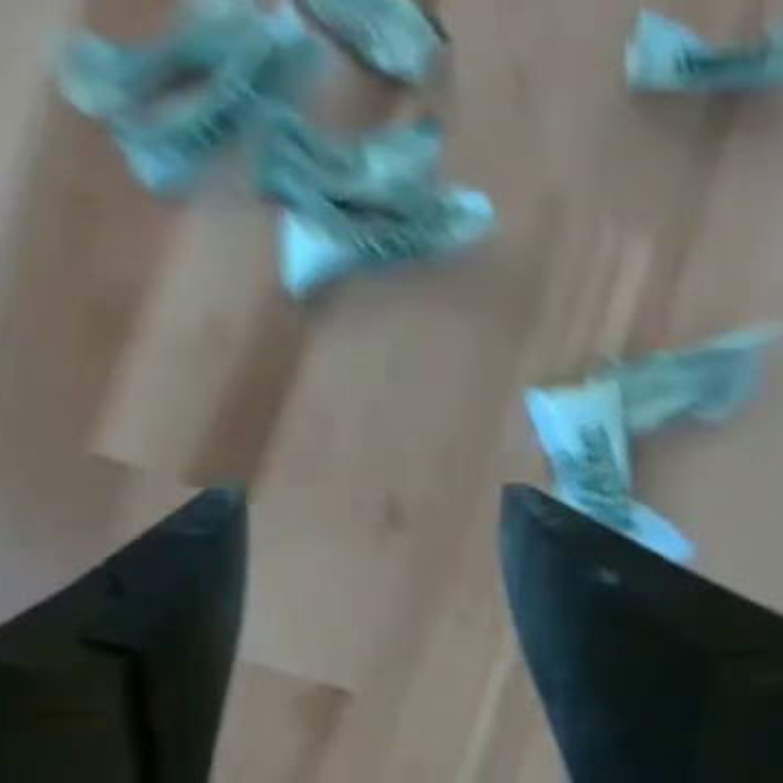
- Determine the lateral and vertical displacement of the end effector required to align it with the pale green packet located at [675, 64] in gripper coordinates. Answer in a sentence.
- Go 94 mm right and 78 mm up.
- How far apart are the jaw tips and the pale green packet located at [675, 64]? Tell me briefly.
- My estimate: 180 mm.
